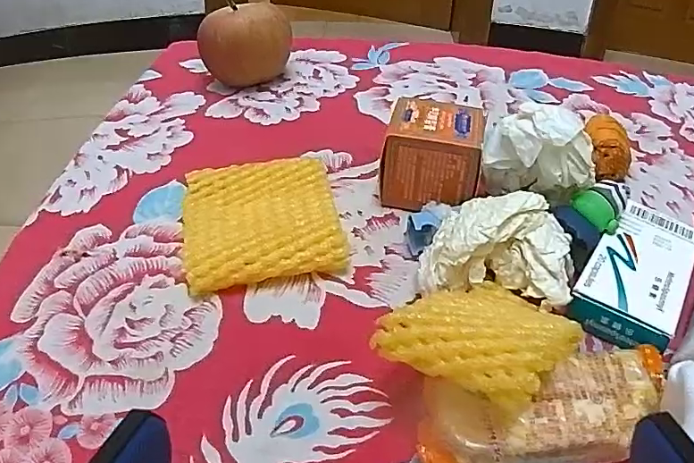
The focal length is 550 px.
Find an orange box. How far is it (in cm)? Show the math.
Pixel: (434, 139)
Opposite edges: (382, 150), (480, 162)
Span in the image = √((480 − 382)² + (162 − 150)²) = 99 px
Physical span ≈ 4.8 cm
Depth = focal length × physical span / span in the image = 550 × 4.8 / 99 = 26.7 cm
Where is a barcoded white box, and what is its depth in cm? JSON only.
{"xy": [632, 289], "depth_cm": 22.9}
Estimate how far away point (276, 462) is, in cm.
18.1
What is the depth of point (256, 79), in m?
0.38
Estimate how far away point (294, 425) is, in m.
0.19
